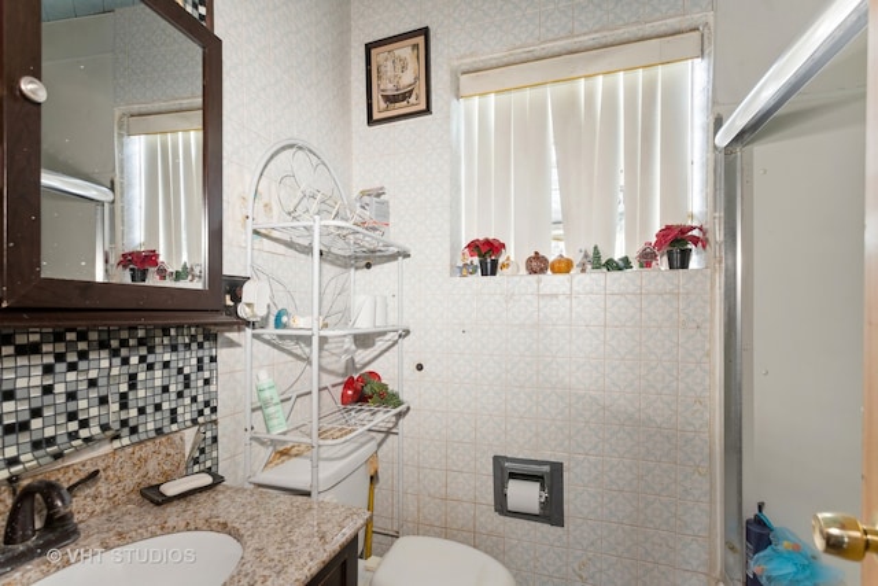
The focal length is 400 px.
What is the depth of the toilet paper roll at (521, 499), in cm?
150.7
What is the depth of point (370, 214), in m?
1.63
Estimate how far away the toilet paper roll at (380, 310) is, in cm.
151.7
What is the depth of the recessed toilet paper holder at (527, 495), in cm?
152.4
